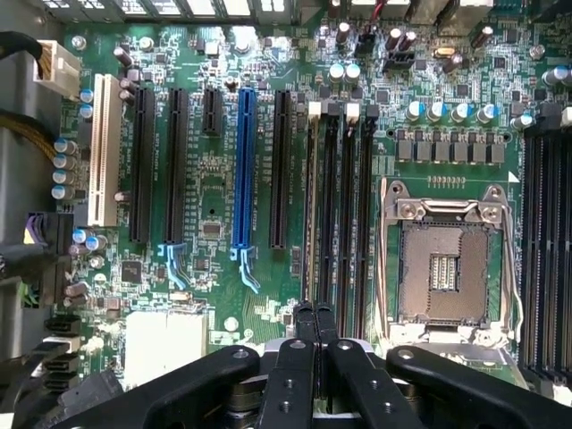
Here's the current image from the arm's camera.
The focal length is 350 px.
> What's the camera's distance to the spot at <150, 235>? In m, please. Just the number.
0.207
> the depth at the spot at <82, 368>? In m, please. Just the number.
0.209
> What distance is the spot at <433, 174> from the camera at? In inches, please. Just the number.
7.9
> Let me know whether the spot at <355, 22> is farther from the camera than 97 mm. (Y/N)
Y
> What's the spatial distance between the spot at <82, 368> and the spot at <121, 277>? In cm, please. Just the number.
6.0
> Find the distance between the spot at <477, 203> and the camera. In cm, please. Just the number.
19.6
